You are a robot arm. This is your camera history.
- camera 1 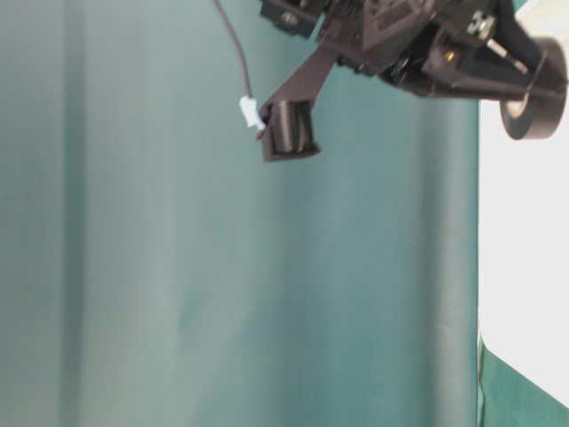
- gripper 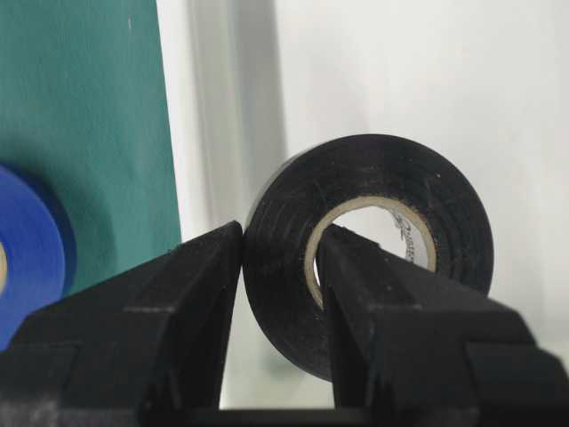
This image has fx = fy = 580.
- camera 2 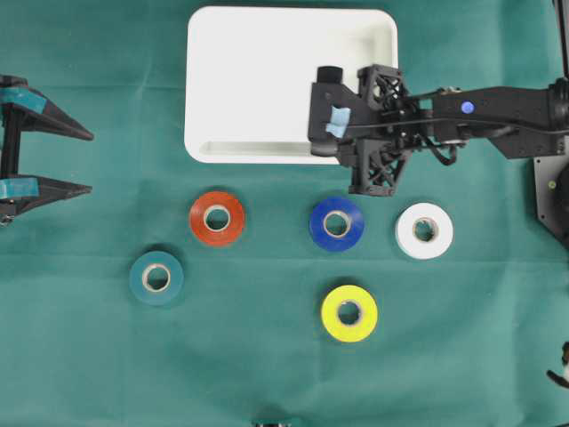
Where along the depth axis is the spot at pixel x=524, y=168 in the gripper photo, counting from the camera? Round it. approx. 23 cm
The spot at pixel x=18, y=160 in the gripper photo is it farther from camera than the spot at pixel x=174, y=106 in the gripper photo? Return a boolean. true
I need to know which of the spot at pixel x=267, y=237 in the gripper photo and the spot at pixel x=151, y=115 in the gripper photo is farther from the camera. the spot at pixel x=151, y=115 in the gripper photo
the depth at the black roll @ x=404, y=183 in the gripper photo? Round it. approx. 16 cm
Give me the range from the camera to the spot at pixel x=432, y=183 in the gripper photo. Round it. approx. 16 cm
